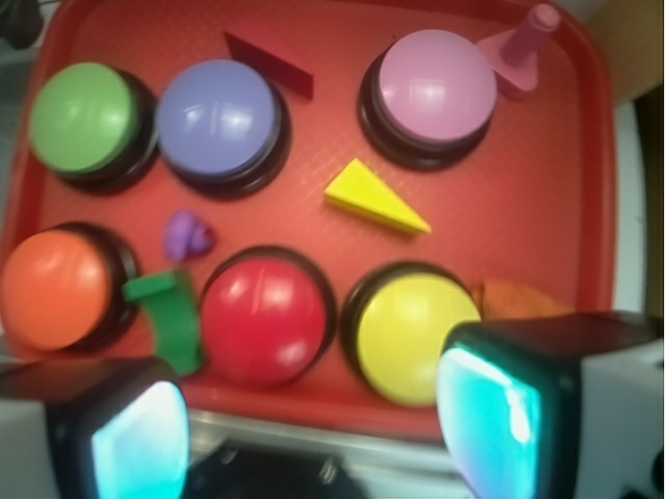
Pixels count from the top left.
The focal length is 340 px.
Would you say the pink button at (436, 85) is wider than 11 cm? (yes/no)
No.

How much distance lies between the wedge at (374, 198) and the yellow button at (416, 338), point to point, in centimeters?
8.2 cm.

